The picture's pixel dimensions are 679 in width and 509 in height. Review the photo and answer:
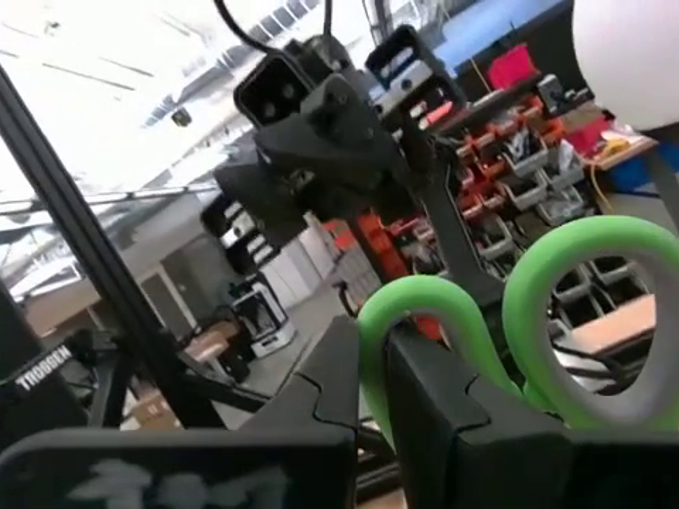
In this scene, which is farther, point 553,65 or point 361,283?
point 553,65

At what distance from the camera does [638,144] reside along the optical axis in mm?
1807

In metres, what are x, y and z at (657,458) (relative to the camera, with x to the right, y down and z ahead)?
(0.024, 0.016, 0.035)

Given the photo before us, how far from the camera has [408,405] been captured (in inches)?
3.08

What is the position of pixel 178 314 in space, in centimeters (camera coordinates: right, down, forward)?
(-182.6, 68.4, 515.3)

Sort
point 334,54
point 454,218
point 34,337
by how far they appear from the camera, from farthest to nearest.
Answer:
point 34,337 → point 454,218 → point 334,54

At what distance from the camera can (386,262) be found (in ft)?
8.12

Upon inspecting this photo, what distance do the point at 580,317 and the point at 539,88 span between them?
0.97 meters

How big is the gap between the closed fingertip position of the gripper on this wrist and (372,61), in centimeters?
19.8

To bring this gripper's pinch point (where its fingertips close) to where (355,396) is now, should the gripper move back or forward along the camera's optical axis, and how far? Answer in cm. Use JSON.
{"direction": "back", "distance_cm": 4.2}

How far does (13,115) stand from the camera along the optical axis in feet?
1.67

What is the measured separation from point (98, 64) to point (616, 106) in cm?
395.9

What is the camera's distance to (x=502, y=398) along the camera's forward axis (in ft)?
0.22

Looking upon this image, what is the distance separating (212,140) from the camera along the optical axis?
5.06 m

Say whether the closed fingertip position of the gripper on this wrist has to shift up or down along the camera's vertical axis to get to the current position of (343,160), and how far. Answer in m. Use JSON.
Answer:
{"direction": "up", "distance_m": 0.068}

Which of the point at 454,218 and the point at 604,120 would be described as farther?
the point at 604,120

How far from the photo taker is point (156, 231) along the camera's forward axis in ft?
16.58

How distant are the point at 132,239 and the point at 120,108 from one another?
153.8cm

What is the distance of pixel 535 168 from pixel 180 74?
135.93 inches

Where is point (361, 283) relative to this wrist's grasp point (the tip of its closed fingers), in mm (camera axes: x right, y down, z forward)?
(119, 151, 2588)

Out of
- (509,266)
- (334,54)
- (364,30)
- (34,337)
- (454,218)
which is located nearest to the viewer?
(334,54)

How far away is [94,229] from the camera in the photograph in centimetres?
53.4

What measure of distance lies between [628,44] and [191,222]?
520.7 centimetres

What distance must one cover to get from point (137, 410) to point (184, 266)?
63.47 inches

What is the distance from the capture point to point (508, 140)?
1899 millimetres

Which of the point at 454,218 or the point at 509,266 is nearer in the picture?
the point at 454,218

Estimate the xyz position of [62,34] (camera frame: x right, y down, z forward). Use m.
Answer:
(-1.869, -1.486, 3.023)
